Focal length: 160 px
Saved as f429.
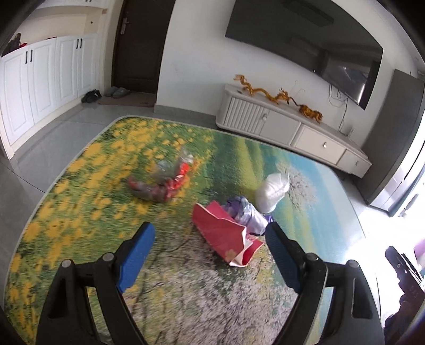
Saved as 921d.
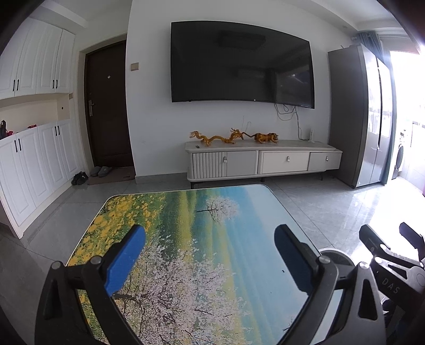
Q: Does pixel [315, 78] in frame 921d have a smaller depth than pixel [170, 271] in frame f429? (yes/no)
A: No.
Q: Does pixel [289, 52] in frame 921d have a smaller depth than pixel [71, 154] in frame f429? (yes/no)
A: No.
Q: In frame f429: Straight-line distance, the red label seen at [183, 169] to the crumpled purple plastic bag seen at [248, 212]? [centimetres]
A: 9.2 cm.
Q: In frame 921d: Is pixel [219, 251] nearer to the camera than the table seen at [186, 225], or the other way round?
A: Pixel [219, 251].
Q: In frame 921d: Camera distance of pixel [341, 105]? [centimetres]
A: 137.6 cm.
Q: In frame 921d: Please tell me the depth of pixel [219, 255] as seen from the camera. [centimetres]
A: 30.7 cm.
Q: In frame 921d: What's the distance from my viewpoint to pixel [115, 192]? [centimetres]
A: 154.6 cm.
